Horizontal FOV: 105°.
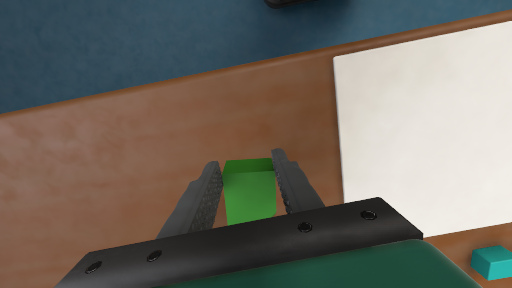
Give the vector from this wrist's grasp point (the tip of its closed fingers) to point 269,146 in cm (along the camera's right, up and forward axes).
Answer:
(2.8, 1.7, 11.2)

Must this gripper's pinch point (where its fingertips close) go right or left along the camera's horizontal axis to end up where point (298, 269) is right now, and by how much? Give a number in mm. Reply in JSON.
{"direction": "right", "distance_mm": 19}

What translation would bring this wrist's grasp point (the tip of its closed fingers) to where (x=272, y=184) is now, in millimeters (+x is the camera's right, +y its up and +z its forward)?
(24, -16, -1)

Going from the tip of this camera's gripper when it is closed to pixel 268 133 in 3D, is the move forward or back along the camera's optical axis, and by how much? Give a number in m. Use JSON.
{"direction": "forward", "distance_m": 0.106}

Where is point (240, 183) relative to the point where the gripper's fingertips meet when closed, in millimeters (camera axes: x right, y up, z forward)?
(-6, -15, -2)

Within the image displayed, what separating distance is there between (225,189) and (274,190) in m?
0.045

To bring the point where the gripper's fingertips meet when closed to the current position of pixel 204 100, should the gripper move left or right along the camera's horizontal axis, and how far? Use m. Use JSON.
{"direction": "left", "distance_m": 0.063}

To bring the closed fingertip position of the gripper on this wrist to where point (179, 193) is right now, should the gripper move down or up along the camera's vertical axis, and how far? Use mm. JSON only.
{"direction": "down", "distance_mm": 57}

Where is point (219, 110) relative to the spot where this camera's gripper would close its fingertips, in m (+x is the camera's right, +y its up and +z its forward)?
(-0.043, 0.068, 0.095)

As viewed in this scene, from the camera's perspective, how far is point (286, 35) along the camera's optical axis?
37.75 inches

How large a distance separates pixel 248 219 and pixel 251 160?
0.190 feet

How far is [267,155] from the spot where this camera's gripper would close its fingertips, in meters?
0.118

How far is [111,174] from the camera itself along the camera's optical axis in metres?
0.302

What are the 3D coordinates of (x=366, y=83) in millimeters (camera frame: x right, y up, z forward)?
(149, 82, 268)

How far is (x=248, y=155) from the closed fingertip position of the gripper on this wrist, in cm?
11.5

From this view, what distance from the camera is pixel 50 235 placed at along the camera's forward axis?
0.329m

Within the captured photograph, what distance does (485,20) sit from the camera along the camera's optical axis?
0.257m

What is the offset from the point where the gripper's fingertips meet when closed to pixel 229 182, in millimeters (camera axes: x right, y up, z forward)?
(-16, -14, -3)

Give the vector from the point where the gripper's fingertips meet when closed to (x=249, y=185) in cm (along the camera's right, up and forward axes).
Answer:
(0.2, -1.7, -0.1)

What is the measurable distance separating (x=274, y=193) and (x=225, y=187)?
0.046 metres
